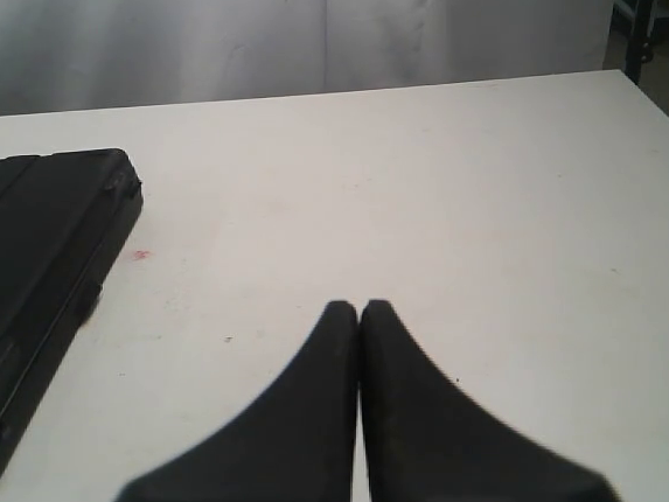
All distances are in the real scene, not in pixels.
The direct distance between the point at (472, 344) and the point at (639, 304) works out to 112 mm.
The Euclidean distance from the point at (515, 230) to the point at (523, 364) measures 130 mm.
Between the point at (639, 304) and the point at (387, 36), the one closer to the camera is the point at (639, 304).
